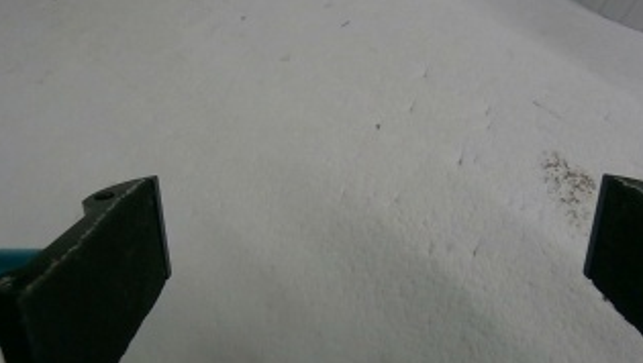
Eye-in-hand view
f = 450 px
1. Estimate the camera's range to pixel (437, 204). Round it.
approx. 14 cm
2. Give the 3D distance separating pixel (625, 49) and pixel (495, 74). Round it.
approx. 6 cm
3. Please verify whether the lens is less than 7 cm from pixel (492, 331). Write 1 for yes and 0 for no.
0
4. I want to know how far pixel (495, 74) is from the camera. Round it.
approx. 17 cm
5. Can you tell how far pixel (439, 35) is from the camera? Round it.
approx. 18 cm
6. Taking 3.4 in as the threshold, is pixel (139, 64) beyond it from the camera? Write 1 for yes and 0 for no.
1
